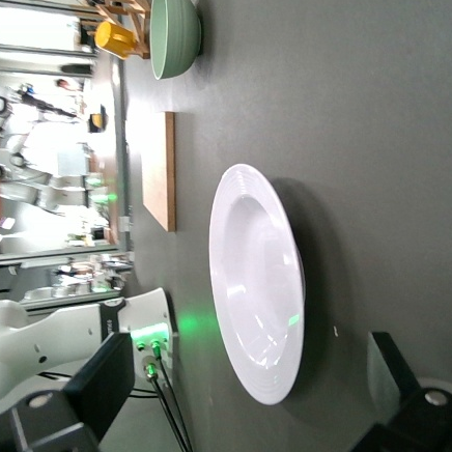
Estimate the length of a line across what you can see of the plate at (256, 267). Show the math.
True size ≈ 20.7 cm
Edge pixels: (244, 164), (272, 403)
Size in the image = √((272 - 244)² + (403 - 164)²) = 241 px
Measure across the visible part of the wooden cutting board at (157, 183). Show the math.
True size ≈ 22.5 cm
Edge pixels: (157, 116), (158, 221)
Size in the image = √((158 - 157)² + (221 - 116)²) = 105 px
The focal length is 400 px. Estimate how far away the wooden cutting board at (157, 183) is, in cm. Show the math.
Distance from the camera = focal length · true size / size in the image = 400 · 22.5 / 105 = 85.7 cm
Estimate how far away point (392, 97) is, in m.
0.24
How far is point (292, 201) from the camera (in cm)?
35.5
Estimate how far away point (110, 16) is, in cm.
105.7
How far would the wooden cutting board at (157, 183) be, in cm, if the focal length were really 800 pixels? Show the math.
Distance from the camera = focal length · true size / size in the image = 800 · 22.5 / 105 = 171.4 cm
